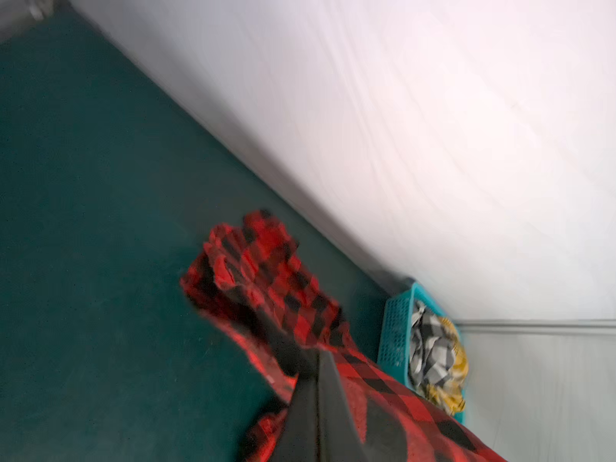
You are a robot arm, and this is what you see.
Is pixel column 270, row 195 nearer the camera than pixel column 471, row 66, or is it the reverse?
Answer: Pixel column 471, row 66.
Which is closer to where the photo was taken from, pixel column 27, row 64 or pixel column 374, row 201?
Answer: Pixel column 27, row 64.
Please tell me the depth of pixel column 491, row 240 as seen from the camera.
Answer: 49.7 cm.
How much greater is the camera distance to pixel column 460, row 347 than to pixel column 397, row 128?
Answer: 37.4 cm.
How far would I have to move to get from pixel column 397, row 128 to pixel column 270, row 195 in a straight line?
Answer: 28.4 cm.
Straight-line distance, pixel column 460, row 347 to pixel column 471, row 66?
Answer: 71.9 cm.
